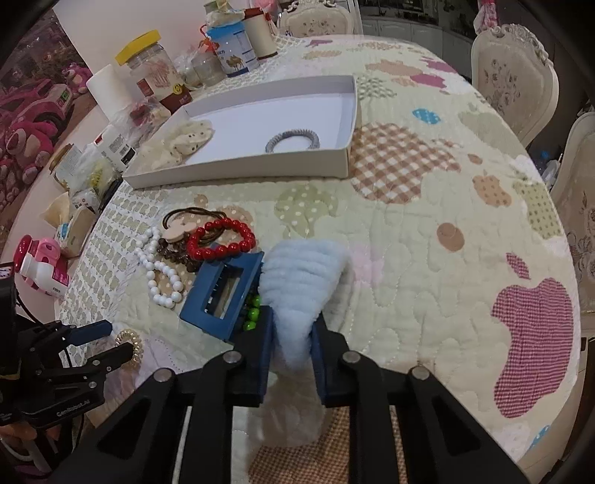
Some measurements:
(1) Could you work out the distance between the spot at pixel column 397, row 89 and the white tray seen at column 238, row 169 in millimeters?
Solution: Best guess: 295 mm.
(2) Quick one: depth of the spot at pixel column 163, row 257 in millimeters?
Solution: Depth: 214 mm.
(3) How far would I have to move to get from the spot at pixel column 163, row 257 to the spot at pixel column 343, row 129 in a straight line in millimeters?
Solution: Somewhere around 247 mm.
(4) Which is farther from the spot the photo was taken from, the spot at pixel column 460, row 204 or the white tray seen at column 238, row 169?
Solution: My answer is the white tray seen at column 238, row 169.
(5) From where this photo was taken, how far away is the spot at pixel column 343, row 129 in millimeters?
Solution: Close to 233 mm.
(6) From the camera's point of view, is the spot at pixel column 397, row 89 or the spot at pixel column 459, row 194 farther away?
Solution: The spot at pixel column 397, row 89, I'd say.
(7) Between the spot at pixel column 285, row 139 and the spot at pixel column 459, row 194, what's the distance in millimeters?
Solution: roughly 198 mm
